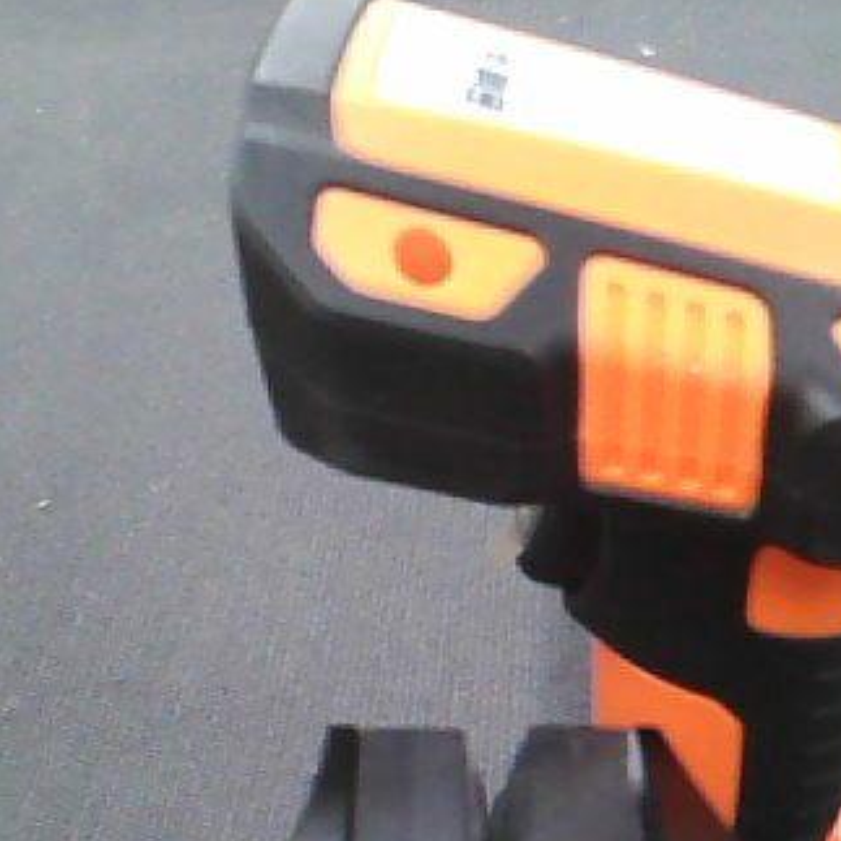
**Question:** Any scanner gun in view? Format: JSON
**Answer:** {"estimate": true}

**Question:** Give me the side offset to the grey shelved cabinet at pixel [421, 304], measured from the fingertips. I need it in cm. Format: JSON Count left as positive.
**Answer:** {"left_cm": null}

